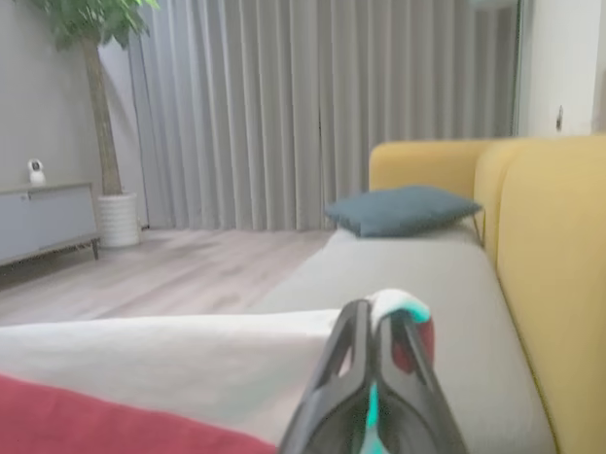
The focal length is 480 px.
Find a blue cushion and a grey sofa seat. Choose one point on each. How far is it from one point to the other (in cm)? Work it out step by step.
Blue cushion: pixel (405, 211), depth ≈ 169.7 cm
Grey sofa seat: pixel (440, 269), depth ≈ 123.7 cm
Offset across the image ≈ 22.0 cm
Depth offset = 169.7 - 123.7 = 46.0 cm
Distance = √(offset across the image² + depth offset²) = √(22.0² + 46.0²) = 51.0 cm
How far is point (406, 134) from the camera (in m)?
3.623
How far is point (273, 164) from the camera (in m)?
3.812
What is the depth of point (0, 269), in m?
2.808
